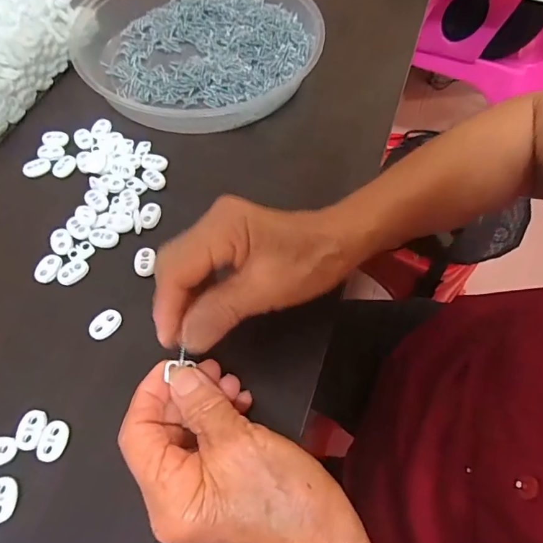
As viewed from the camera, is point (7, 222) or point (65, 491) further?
point (7, 222)

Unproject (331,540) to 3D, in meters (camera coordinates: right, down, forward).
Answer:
(0.025, 0.115, 0.190)

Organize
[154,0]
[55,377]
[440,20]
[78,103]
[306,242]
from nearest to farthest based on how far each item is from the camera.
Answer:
[306,242] < [55,377] < [78,103] < [154,0] < [440,20]

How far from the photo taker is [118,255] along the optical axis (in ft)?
1.061

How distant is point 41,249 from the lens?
322 mm

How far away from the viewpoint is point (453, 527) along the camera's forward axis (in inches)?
10.71

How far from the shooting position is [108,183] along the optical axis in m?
0.351

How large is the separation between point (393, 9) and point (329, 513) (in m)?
0.580

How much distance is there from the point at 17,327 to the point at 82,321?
4.7 cm

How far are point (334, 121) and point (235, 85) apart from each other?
0.099m

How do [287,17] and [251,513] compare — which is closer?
[251,513]

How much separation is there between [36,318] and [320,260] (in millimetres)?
205

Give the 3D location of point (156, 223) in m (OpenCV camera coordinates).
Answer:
(-0.091, -0.038, 0.337)

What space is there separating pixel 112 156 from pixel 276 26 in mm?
215

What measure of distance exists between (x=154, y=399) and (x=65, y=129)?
288 mm

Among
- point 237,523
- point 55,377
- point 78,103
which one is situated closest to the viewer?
point 237,523

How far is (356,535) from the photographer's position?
199 mm

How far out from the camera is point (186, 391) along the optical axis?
0.744 feet

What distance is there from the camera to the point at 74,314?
0.298 metres

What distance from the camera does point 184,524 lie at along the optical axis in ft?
0.593

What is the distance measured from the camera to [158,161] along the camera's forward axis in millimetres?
362

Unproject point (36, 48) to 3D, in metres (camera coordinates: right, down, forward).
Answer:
(-0.212, -0.202, 0.385)

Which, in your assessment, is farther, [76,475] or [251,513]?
[76,475]
